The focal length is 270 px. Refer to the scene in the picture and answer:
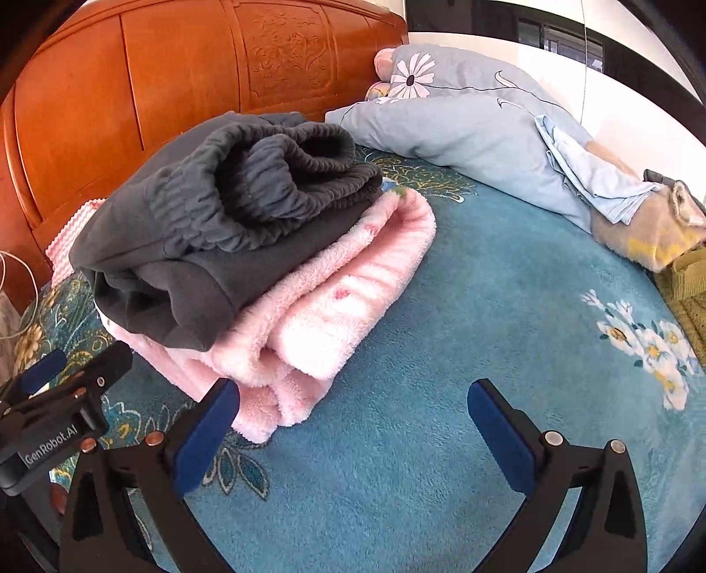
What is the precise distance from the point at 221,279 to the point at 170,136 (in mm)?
567

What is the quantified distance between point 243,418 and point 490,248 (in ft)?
0.901

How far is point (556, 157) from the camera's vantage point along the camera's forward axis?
291 millimetres

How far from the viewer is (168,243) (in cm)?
9.2

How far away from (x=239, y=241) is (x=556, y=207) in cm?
44.7

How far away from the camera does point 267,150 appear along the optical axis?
9.1 centimetres

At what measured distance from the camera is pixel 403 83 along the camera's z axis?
0.689m

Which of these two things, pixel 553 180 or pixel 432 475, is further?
pixel 553 180

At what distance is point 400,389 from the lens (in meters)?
0.158

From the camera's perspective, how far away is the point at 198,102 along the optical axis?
399mm

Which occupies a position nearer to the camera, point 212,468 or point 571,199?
point 212,468

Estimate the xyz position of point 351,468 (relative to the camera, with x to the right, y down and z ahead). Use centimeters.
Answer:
(-0.1, 8.8, 12.4)

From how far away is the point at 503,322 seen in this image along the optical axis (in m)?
0.192

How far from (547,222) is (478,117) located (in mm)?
214

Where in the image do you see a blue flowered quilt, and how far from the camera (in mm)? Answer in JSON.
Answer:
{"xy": [463, 124], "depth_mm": 364}

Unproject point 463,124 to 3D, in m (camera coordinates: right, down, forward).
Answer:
(0.190, -0.307, 0.365)

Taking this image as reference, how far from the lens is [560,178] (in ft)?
0.968

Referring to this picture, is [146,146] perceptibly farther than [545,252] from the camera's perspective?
Yes
